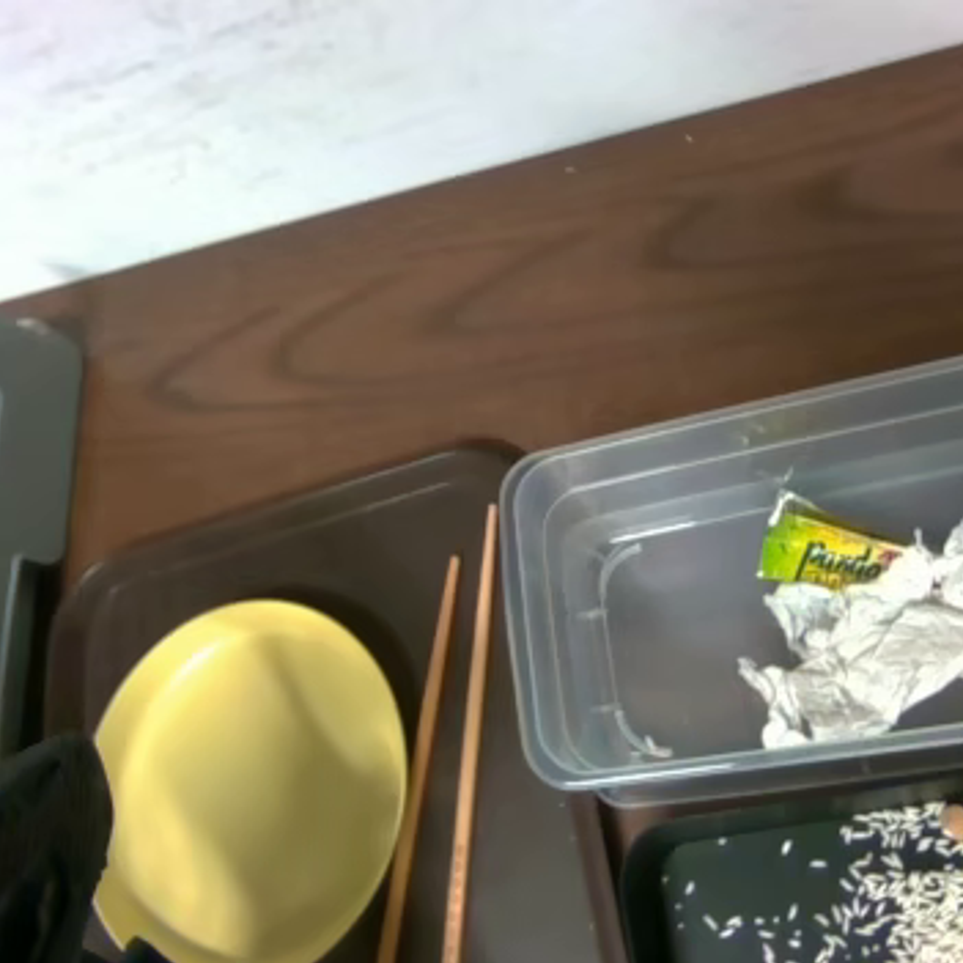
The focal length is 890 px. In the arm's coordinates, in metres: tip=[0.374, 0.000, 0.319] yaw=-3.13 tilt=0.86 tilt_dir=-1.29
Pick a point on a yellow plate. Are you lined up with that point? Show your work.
Yellow plate: pixel (253, 725)
Where the gripper would land if lowered vertically: (766, 848)
Error right in the image ~ -0.256 m
Error up in the image ~ 0.059 m
Image right, in the arm's axes = (cos(yaw), sin(yaw)) = (cos(-3.13), sin(-3.13)) = (-1.000, -0.012)
Image up, in the arm's axes = (-sin(yaw), cos(yaw)) = (0.012, -1.000)
Move = error right * image right + error up * image up = -0.256 * (-1.000, -0.012) + 0.059 * (0.012, -1.000) = (0.257, -0.056) m
New position = tip + move = (0.374, 0.000) + (0.257, -0.056) = (0.631, -0.056) m
Distance to move = sqrt(0.257**2 + (-0.056)**2) = 0.263 m
Lined up (within 0.02 m)? 0.263 >= 0.02, so no
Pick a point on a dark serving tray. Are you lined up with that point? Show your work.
Dark serving tray: pixel (344, 550)
Where the gripper would land if lowered vertically: (766, 848)
Error right in the image ~ -0.212 m
Error up in the image ~ 0.152 m
Image right, in the arm's axes = (cos(yaw), sin(yaw)) = (cos(-3.13), sin(-3.13)) = (-1.000, -0.012)
Image up, in the arm's axes = (-sin(yaw), cos(yaw)) = (0.012, -1.000)
Move = error right * image right + error up * image up = -0.212 * (-1.000, -0.012) + 0.152 * (0.012, -1.000) = (0.214, -0.149) m
New position = tip + move = (0.374, 0.000) + (0.214, -0.149) = (0.588, -0.149) m
Distance to move = sqrt(0.214**2 + (-0.149)**2) = 0.261 m
Lined up (within 0.02 m)? 0.261 >= 0.02, so no
